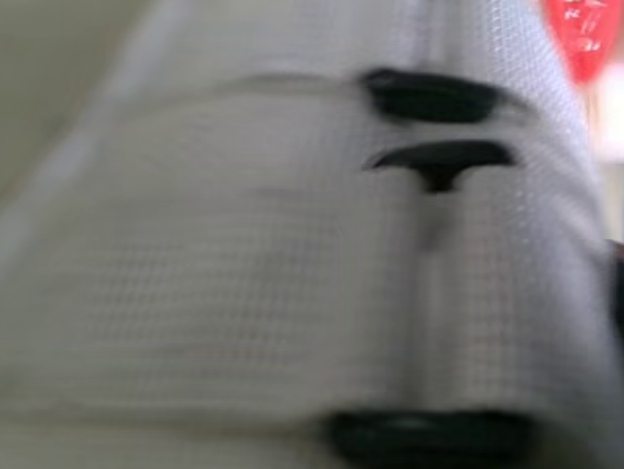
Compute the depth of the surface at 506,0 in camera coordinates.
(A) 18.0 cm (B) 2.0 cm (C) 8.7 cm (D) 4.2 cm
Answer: C
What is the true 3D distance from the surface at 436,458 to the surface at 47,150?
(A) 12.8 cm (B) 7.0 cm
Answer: B
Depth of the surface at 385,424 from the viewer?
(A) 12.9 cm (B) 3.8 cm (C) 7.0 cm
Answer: C
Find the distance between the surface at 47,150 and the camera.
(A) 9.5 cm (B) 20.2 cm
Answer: A
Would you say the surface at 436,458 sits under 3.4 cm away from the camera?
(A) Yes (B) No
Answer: B
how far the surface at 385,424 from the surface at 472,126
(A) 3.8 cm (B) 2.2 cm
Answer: A
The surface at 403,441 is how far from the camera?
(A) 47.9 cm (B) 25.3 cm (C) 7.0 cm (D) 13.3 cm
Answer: C
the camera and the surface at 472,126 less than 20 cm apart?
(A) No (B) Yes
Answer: B
